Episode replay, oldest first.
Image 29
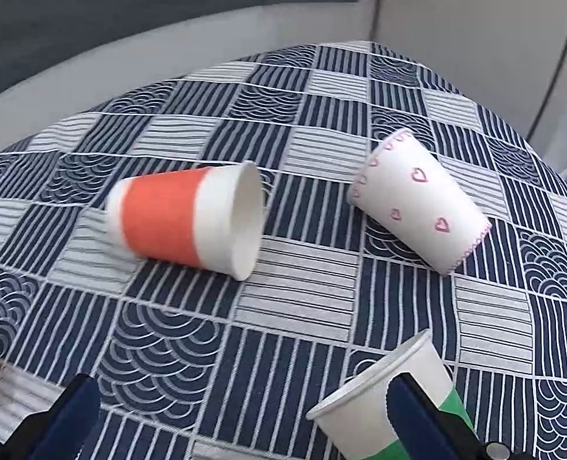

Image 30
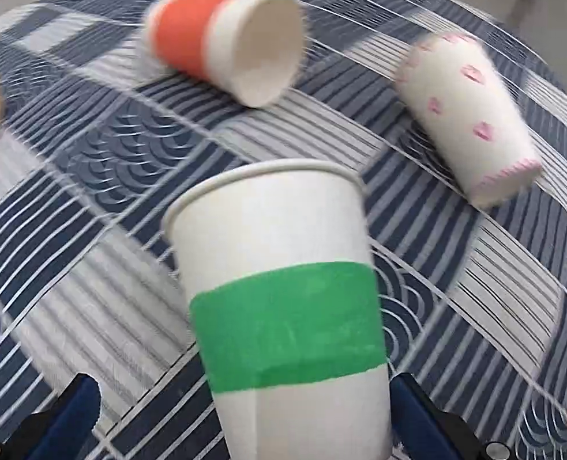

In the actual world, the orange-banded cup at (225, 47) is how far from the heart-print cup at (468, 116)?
5.1in.
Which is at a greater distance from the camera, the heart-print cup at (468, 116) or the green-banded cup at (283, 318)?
The heart-print cup.
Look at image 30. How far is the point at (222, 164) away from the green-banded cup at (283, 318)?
4.7in.
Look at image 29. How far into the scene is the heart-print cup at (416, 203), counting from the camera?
8.6in.
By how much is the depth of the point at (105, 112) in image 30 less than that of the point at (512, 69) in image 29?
12.9in.
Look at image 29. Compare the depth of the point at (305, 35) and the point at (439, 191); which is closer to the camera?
The point at (439, 191).
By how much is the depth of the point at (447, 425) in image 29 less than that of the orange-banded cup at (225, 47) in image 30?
3.5in.
